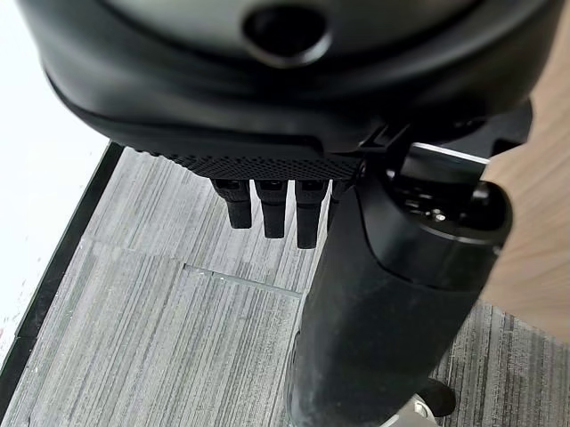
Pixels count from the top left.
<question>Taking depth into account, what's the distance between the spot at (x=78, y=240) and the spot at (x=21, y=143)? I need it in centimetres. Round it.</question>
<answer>23 centimetres.</answer>
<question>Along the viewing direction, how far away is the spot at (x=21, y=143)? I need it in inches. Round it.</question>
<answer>20 inches.</answer>
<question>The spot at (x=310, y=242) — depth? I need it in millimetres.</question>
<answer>187 millimetres.</answer>
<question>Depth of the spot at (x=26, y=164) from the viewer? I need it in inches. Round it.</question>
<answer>21 inches.</answer>
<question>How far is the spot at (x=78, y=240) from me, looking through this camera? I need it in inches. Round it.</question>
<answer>25 inches.</answer>
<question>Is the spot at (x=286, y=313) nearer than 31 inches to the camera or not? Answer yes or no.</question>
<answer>Yes.</answer>
